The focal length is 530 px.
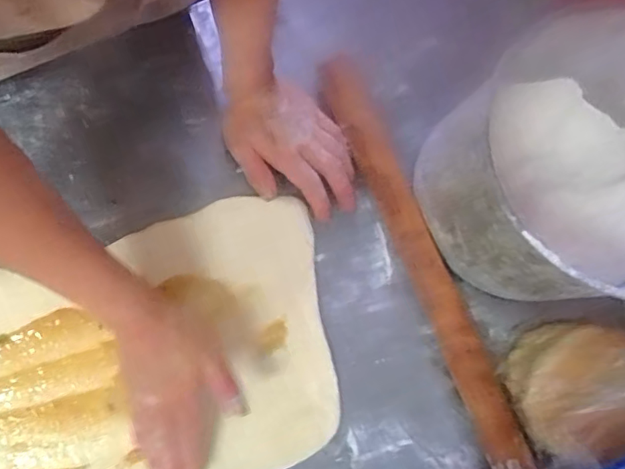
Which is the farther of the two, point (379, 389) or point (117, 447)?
point (379, 389)

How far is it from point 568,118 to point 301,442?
0.385 metres

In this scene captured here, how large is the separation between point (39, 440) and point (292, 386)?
0.751 ft

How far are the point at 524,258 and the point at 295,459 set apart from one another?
24.6 cm

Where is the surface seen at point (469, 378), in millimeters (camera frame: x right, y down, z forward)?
(129, 125, 497)

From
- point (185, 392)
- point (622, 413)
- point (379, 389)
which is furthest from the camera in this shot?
point (379, 389)

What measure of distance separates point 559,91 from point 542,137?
4.4 cm

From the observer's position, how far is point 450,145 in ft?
1.486

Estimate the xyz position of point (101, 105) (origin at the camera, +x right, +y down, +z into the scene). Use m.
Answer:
(-0.213, -0.130, 0.504)

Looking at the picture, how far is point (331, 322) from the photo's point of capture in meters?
0.510

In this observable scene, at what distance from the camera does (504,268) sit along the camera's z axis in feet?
1.498

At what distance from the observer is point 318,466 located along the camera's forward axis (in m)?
0.478

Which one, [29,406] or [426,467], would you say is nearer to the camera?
[29,406]

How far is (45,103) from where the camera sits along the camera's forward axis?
1.566 feet

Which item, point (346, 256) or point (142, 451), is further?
point (346, 256)

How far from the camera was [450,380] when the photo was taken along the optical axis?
0.512m

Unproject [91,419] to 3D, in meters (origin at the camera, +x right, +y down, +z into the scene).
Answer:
(-0.193, 0.162, 0.434)

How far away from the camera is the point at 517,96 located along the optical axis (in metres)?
0.557

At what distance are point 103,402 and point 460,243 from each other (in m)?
0.334

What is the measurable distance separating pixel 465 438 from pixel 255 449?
0.185m

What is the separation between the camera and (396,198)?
510 mm

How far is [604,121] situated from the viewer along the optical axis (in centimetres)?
55.1

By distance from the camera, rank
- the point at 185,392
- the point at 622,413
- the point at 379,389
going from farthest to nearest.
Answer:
the point at 379,389 → the point at 622,413 → the point at 185,392
